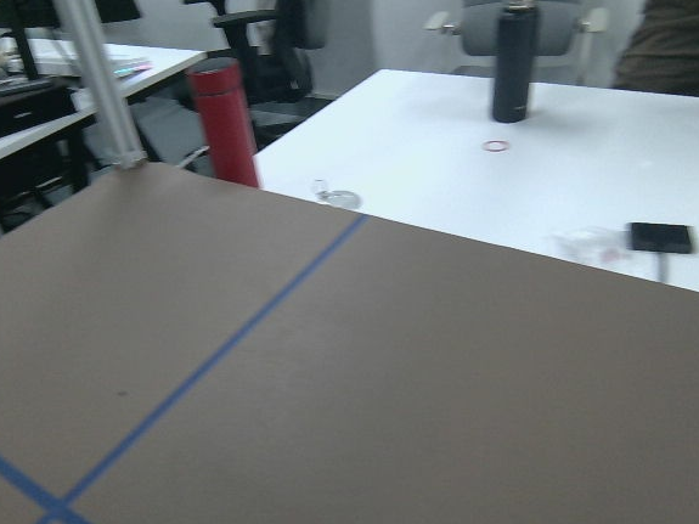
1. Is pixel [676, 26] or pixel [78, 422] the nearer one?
pixel [78, 422]
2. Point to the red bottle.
[227, 122]
